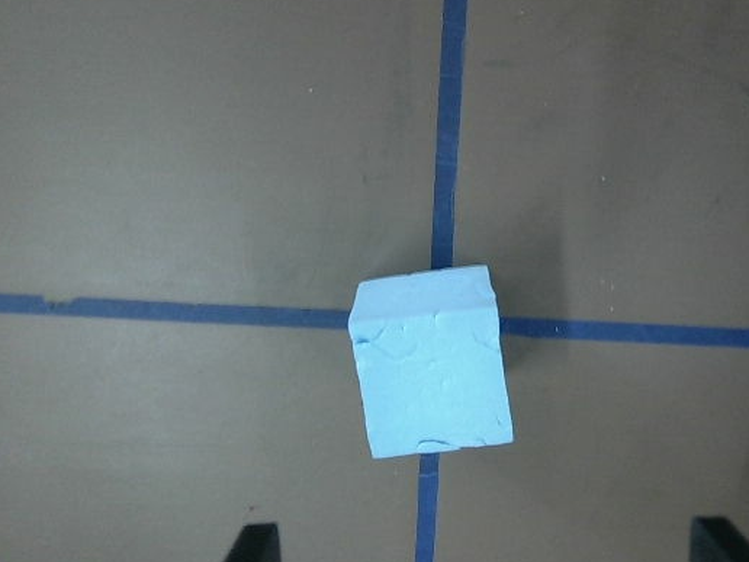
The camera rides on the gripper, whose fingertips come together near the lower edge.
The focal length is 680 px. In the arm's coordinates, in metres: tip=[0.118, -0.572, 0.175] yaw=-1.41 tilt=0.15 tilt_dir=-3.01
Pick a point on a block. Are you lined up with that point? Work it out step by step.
Block: pixel (423, 328)
Where the gripper would land: (462, 363)
Gap right in the image ≈ -0.016 m
Gap up in the image ≈ 0.015 m
Image right, in the arm's axes = (cos(yaw), sin(yaw)) = (cos(-1.41), sin(-1.41)) = (0.160, -0.987)
Image up, in the arm's axes = (-sin(yaw), cos(yaw)) = (0.987, 0.160)
Move = gap right × image right + gap up × image up = -0.016 × (0.160, -0.987) + 0.015 × (0.987, 0.160) = (0.012, 0.018) m
New position = tip + move = (0.118, -0.572) + (0.012, 0.018) = (0.130, -0.554) m
Distance to move = √(0.012² + 0.018²) = 0.022 m
Lined up (within 0.02 m)? 0.022 ≥ 0.02, so no
